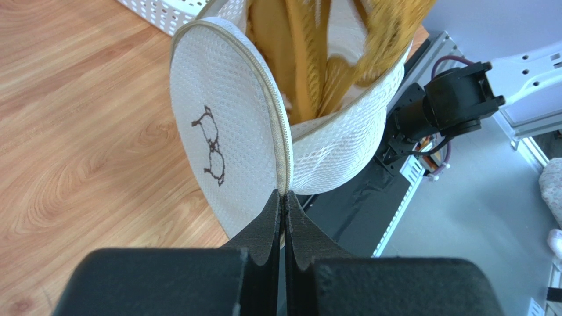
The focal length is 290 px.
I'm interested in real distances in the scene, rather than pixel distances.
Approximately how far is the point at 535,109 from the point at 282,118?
0.77 metres

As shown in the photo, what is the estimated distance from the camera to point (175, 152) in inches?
12.63

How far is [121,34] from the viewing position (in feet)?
1.07

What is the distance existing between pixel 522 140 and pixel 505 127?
0.214ft

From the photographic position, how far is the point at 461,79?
14.04 inches

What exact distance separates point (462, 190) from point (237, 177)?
1.669 feet

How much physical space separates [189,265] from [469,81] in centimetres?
41.7

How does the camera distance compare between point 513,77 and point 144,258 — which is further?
point 513,77

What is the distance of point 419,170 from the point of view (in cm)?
48.7

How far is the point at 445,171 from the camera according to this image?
1.700 feet

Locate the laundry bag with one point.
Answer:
(217, 132)

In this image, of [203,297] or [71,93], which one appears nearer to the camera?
[203,297]

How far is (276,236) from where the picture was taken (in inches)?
3.51

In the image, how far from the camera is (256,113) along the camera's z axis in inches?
5.55

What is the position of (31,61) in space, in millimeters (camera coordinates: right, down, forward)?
(-252, -99, 281)

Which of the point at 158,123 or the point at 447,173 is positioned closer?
the point at 158,123

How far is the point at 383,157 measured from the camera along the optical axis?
1.459ft

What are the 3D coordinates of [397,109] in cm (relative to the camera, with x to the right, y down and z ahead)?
(18.9, -8.7, 47.8)
